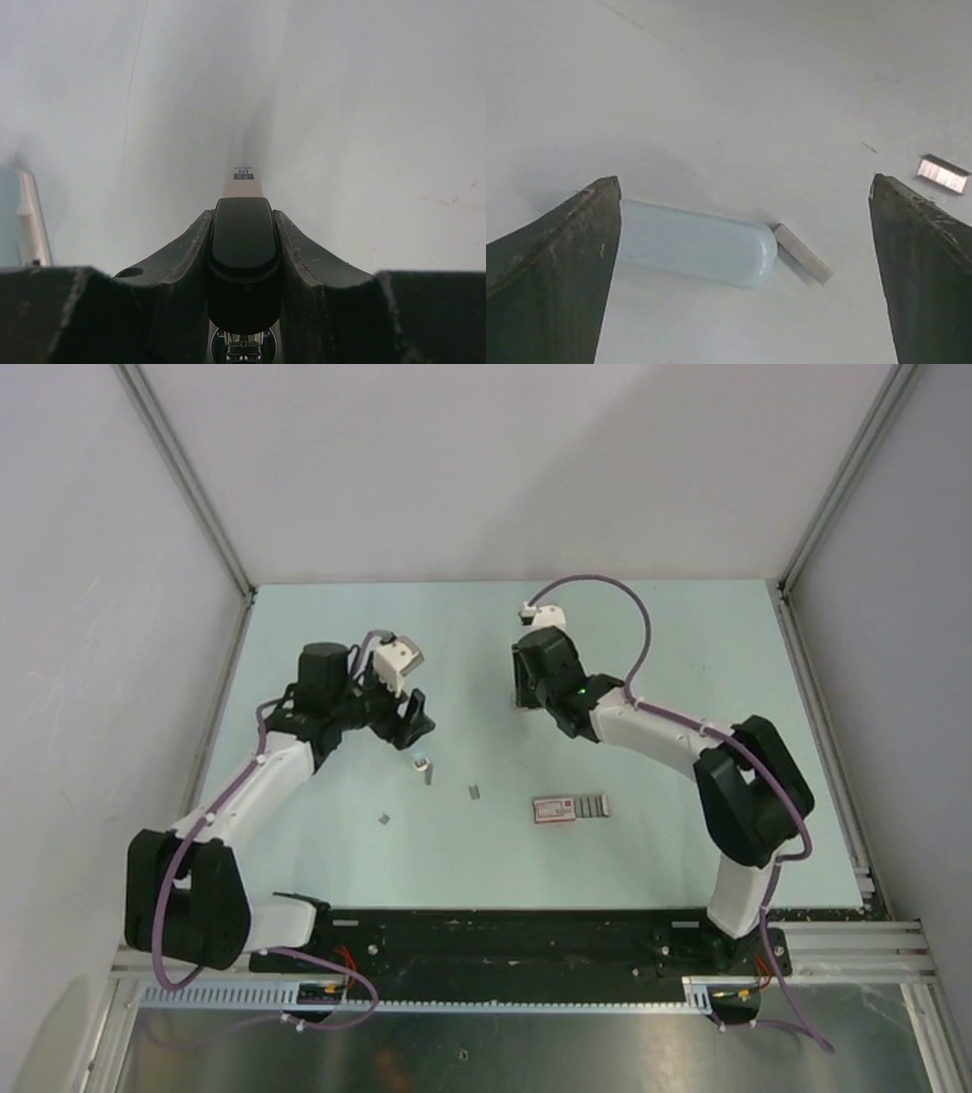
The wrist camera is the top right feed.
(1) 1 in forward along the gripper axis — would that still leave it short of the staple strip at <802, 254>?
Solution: Yes
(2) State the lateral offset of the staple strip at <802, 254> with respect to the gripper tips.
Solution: Right 1.1 in
